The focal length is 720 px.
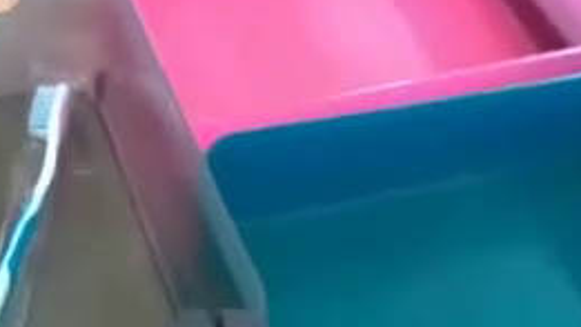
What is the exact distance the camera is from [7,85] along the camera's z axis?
341 millimetres

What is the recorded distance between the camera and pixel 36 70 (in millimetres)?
341

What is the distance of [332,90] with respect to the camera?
0.404 metres

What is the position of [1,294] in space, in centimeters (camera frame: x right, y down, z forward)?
(-11.7, 5.3, 27.7)

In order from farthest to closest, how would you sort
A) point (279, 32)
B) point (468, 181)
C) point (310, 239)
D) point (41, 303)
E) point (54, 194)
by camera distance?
point (279, 32) → point (468, 181) → point (310, 239) → point (54, 194) → point (41, 303)

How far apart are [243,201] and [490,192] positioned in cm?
13.3

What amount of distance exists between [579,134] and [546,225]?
2.05 inches

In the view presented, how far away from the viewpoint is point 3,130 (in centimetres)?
33.7

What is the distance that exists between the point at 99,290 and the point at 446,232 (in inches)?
6.68

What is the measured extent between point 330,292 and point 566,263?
12.0cm

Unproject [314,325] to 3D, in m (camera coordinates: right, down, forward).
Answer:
(0.010, 0.072, 0.323)

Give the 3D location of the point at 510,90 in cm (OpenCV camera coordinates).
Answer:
(9.4, -3.1, 34.2)

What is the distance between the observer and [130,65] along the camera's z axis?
0.301 m

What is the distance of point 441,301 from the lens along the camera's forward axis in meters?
0.345

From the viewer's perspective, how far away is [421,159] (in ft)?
1.182

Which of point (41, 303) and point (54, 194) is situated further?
point (54, 194)

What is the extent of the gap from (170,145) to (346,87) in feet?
0.501

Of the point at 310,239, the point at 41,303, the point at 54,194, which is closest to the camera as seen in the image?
the point at 41,303

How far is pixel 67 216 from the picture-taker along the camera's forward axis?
12.58 inches

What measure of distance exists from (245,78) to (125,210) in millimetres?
106

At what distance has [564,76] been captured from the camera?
1.205ft

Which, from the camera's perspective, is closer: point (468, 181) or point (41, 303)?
point (41, 303)
